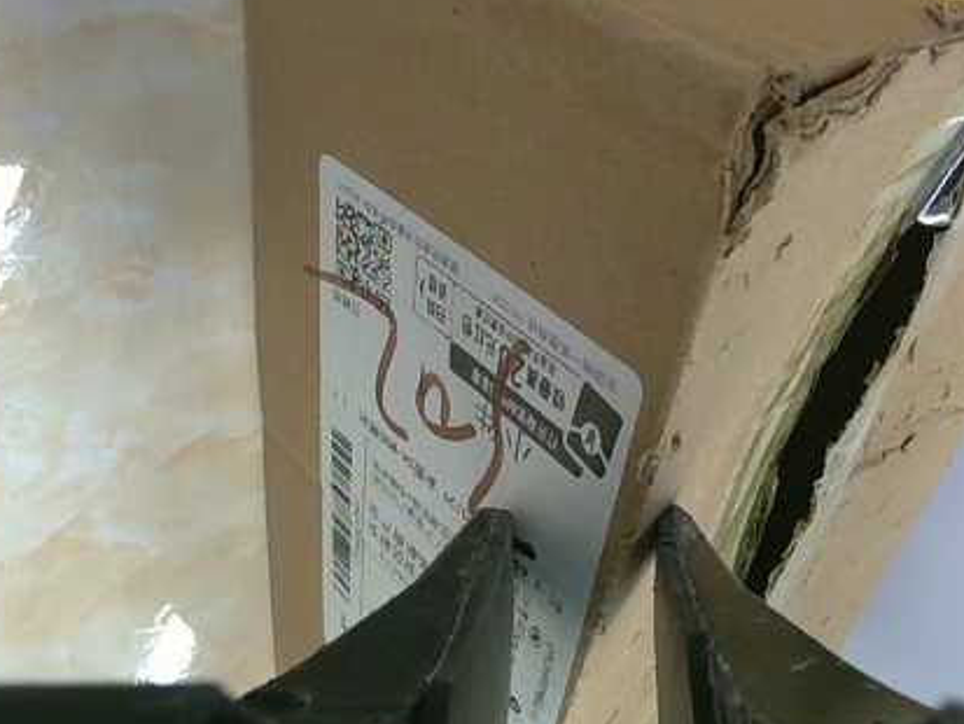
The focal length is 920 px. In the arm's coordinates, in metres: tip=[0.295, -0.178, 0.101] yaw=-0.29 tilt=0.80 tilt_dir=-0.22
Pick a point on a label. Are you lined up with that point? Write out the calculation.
Label: pixel (432, 444)
Where the gripper would land if lowered vertically: (582, 529)
Offset right in the picture ≈ -0.008 m
Offset up in the picture ≈ 0.006 m
Picture right, in the arm's axes = (cos(yaw), sin(yaw)) = (cos(-0.29), sin(-0.29)) = (0.958, -0.286)
Picture up, in the arm's axes = (-sin(yaw), cos(yaw)) = (0.286, 0.958)
Move = offset right × picture right + offset up × picture up = -0.008 × (0.958, -0.286) + 0.006 × (0.286, 0.958) = (-0.006, 0.008) m
Target = tip + move = (0.295, -0.178) + (-0.006, 0.008) = (0.289, -0.170) m
Length of the move = √((-0.006)² + 0.008²) = 0.010 m
Lined up (within 0.02 m)? 0.010 < 0.02, so yes
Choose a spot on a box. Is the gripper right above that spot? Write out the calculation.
Box: pixel (598, 143)
Where the gripper would land if lowered vertically: (582, 529)
Offset right in the picture ≈ 0.005 m
Offset up in the picture ≈ 0.067 m
Picture right, in the arm's axes = (cos(yaw), sin(yaw)) = (cos(-0.29), sin(-0.29)) = (0.958, -0.286)
Picture up, in the arm's axes = (-sin(yaw), cos(yaw)) = (0.286, 0.958)
Move = offset right × picture right + offset up × picture up = 0.005 × (0.958, -0.286) + 0.067 × (0.286, 0.958) = (0.024, 0.063) m
Target = tip + move = (0.295, -0.178) + (0.024, 0.063) = (0.319, -0.115) m
Length of the move = √(0.024² + 0.063²) = 0.067 m
Lined up (within 0.02 m)? 0.067 ≥ 0.02, so no
